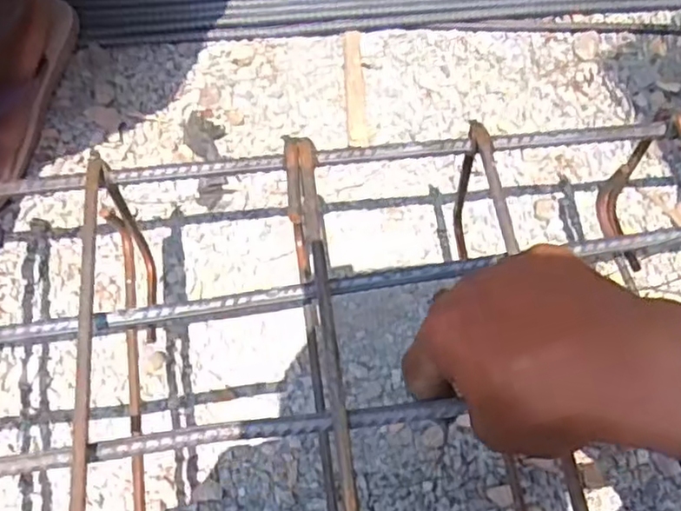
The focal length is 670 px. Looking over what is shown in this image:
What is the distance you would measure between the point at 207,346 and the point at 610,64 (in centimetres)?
47.7

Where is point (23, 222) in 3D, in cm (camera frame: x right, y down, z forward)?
(-26.4, -2.8, 55.5)

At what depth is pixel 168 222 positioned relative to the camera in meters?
0.566

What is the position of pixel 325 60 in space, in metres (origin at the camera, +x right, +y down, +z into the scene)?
(-0.015, -0.192, 0.657)

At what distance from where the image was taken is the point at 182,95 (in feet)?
2.045

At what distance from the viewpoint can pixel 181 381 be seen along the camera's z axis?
1.676 ft

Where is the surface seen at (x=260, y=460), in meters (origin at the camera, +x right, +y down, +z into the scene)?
(-0.059, 0.151, 0.492)

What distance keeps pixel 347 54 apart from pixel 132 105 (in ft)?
0.692

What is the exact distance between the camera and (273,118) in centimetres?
62.3

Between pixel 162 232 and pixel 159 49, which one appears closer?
pixel 162 232

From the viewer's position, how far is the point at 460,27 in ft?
2.221

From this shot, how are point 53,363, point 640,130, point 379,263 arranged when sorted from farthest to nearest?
point 379,263, point 53,363, point 640,130

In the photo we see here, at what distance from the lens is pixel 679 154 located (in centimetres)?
62.2

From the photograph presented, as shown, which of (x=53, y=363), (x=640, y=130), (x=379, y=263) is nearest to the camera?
(x=640, y=130)

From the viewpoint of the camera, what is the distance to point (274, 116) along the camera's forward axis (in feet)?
2.048

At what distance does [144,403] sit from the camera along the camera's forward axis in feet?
1.642

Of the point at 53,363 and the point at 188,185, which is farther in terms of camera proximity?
the point at 188,185

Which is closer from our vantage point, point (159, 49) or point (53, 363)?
point (53, 363)

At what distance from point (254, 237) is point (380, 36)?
25.2 cm

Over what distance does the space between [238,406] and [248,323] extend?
0.066m

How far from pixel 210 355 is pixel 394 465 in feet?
0.539

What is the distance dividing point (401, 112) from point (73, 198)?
0.994 feet

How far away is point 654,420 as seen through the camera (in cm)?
22.2
